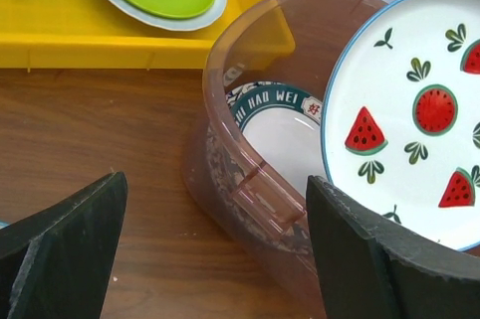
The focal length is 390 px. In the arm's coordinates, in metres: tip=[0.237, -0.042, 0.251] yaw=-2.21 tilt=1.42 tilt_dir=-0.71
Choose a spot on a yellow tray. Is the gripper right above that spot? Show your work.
Yellow tray: pixel (14, 21)
Where the gripper would land: (113, 286)
Gap right in the picture ≈ -0.147 m
Gap up in the picture ≈ 0.255 m
Picture right, in the arm's axes = (cos(yaw), sin(yaw)) = (cos(-2.21), sin(-2.21)) = (-0.597, -0.803)
Picture up, in the arm's axes = (-sin(yaw), cos(yaw)) = (0.803, -0.597)
Move = gap right × picture right + gap up × picture up = -0.147 × (-0.597, -0.803) + 0.255 × (0.803, -0.597) = (0.293, -0.034) m
New position = tip + move = (0.237, -0.042) + (0.293, -0.034) = (0.530, -0.076) m
Distance to move = √(0.293² + (-0.034)²) = 0.295 m
Lined up (within 0.02 m)? 0.295 ≥ 0.02, so no
